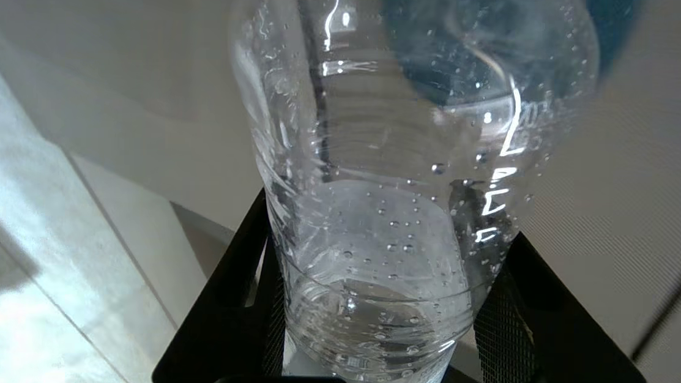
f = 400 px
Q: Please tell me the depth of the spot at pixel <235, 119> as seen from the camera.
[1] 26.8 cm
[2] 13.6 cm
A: 1
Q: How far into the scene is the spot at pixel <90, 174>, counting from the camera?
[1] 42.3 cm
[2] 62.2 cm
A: 2
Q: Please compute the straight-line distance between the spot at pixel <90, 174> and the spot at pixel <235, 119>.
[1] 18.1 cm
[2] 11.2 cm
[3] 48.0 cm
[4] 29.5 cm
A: 3
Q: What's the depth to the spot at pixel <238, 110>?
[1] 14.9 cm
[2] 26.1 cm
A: 2
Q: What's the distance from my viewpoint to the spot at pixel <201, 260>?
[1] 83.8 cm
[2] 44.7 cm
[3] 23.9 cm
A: 1
